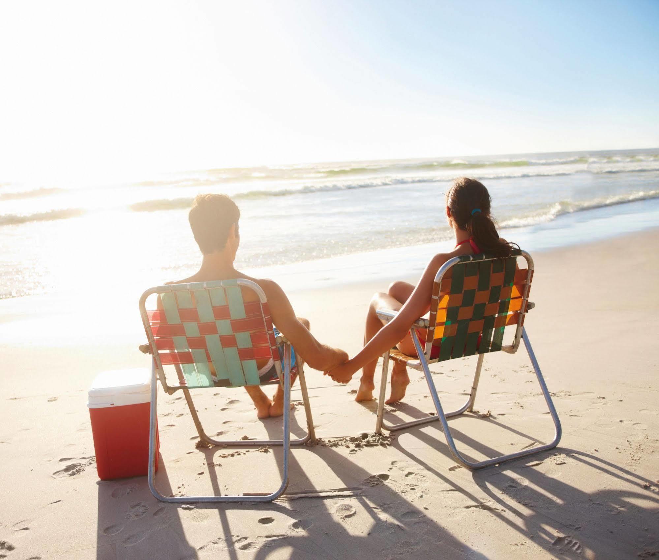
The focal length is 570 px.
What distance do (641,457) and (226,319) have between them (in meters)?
2.10

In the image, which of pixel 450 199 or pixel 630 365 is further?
pixel 630 365

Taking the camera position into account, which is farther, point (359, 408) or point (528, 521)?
point (359, 408)

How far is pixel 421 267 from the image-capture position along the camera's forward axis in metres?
7.90

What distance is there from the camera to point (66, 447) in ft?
10.4

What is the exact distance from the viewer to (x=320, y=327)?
17.8 ft

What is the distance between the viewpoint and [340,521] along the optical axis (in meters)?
2.38

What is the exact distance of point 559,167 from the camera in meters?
37.2

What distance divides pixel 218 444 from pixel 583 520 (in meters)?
1.87

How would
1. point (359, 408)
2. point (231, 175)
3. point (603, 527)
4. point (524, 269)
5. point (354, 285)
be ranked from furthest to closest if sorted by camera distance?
point (231, 175)
point (354, 285)
point (359, 408)
point (524, 269)
point (603, 527)

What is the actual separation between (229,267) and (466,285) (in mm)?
1143

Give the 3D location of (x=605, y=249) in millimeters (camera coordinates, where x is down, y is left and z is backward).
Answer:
(-469, -4212, -8656)

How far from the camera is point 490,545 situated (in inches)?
84.7

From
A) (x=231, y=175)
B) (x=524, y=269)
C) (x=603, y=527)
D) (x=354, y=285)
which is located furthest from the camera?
(x=231, y=175)

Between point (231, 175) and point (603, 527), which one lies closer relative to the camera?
point (603, 527)

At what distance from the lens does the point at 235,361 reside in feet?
8.71

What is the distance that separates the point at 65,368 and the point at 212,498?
8.05 ft

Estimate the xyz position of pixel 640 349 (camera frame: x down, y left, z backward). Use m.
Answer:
(0.52, -2.32, -4.23)

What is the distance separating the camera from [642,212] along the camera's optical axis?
13477 millimetres

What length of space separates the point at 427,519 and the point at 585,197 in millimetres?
16830

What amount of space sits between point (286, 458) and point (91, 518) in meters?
0.88

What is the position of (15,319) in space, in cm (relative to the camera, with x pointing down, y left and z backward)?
(42, 334, -603)

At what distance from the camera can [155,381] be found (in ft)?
8.92
